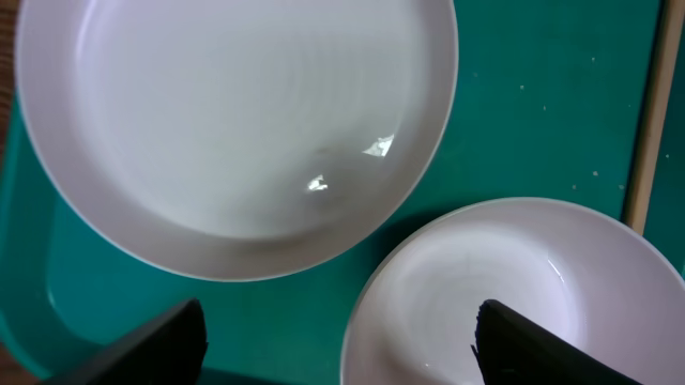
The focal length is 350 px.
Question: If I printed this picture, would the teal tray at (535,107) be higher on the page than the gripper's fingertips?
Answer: Yes.

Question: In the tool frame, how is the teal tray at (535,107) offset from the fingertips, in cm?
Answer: Using the gripper's own axes, the move from the fingertips to the teal tray at (535,107) is 9.1 cm to the right, 4.0 cm up and 9.2 cm forward.

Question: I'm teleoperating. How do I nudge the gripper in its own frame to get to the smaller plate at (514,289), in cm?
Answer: Move the gripper 8.2 cm to the right, 3.9 cm down and 5.8 cm forward.

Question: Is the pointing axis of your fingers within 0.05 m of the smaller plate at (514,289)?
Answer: no

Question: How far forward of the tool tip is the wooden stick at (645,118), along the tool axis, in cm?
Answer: That'd be 9.1 cm.

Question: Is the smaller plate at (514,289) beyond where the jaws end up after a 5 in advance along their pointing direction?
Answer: no

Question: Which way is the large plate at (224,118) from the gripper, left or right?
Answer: It's left for the large plate at (224,118).

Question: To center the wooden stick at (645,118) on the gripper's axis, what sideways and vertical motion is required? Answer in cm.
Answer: The alignment correction needed for the wooden stick at (645,118) in the gripper frame is 14.4 cm to the right and 3.5 cm up.

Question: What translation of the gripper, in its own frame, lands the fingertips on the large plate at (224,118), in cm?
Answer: The TCP reaches the large plate at (224,118) after a tool-frame translation of 5.7 cm to the left, 3.3 cm up and 9.6 cm forward.

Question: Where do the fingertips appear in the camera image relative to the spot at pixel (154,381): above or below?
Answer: In the camera image, the fingertips are above the spot at pixel (154,381).

